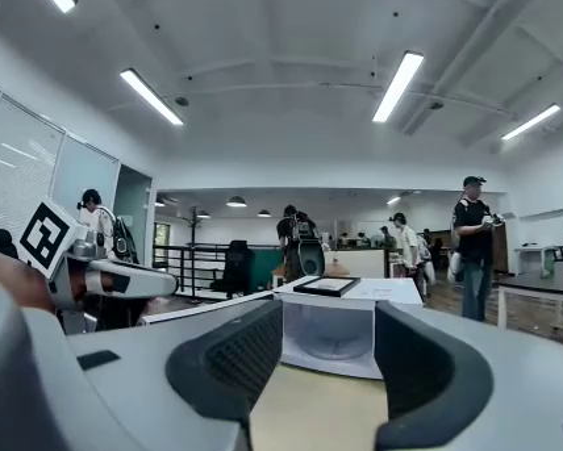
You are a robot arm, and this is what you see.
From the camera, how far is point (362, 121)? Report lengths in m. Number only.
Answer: 3.52
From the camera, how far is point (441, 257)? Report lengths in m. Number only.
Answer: 4.90
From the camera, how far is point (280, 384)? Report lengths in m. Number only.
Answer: 0.49
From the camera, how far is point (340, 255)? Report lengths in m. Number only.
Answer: 3.29
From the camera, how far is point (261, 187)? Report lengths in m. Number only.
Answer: 3.80
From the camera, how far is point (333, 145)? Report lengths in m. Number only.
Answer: 3.65
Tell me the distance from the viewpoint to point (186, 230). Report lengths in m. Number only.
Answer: 5.27
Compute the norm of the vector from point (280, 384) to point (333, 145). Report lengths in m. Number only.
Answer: 3.90
